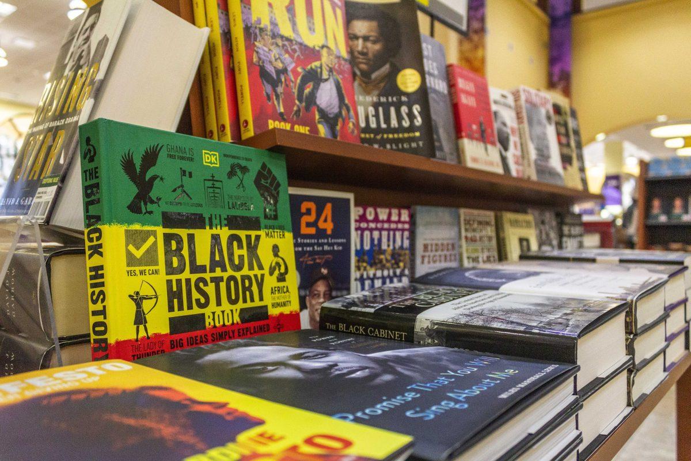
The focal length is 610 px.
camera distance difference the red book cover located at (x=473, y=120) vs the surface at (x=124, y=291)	57.3 cm
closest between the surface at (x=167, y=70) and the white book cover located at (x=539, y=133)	the surface at (x=167, y=70)
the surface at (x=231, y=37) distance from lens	82.7 cm
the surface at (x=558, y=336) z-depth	64.7 cm
